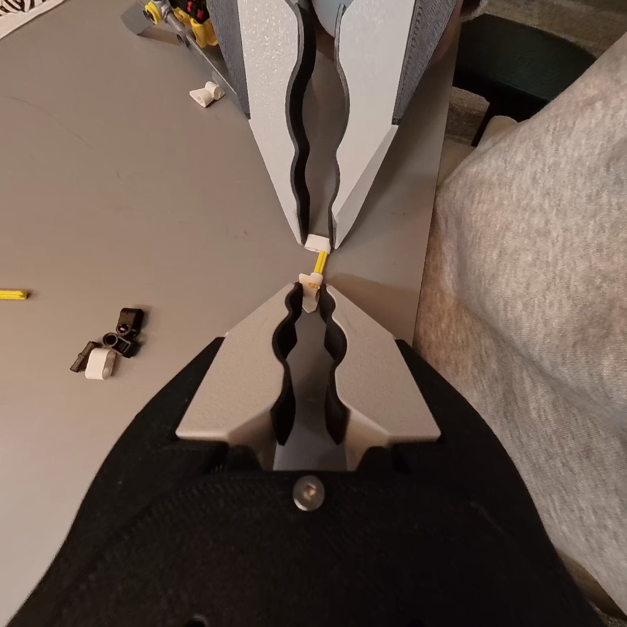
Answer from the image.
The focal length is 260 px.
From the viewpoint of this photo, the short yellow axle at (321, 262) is 15.4 cm away.
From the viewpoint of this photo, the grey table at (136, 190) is 16.0 cm away.
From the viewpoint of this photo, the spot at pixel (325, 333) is 14.7 cm away.
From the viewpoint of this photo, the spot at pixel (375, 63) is 9.9 cm away.
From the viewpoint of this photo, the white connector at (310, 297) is 15.3 cm away.
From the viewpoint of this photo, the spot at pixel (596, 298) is 10.2 cm away.
